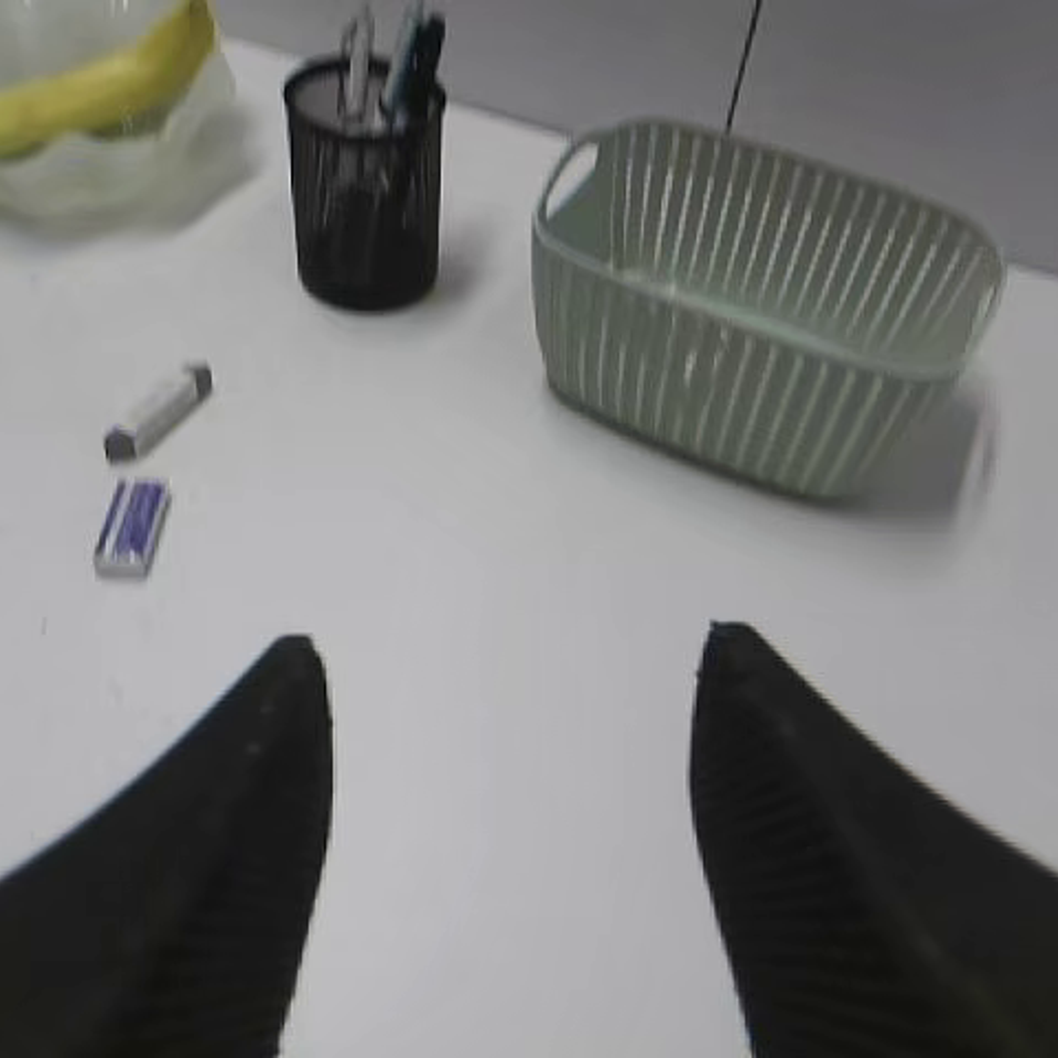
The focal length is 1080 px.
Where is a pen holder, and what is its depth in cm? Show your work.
Position in the image: (364, 175)
Edge pixels: (292, 184), (439, 184)
Apparent span = 439 - 292 = 147 px
True span ≈ 7.5 cm
Distance from the camera = focal length * true span / apparent span = 1080 * 7.5 / 147 = 55.1 cm
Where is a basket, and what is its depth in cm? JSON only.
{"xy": [717, 265], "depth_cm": 60.3}
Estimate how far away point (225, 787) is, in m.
0.085
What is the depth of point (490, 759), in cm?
40.5
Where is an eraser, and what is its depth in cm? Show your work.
Position in the image: (124, 549)
Edge pixels: (103, 520), (158, 536)
Apparent span = sqrt((158 - 103)^2 + (536 - 520)^2) = 57 px
True span ≈ 2.4 cm
Distance from the camera = focal length * true span / apparent span = 1080 * 2.4 / 57 = 45.5 cm
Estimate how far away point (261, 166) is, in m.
0.672
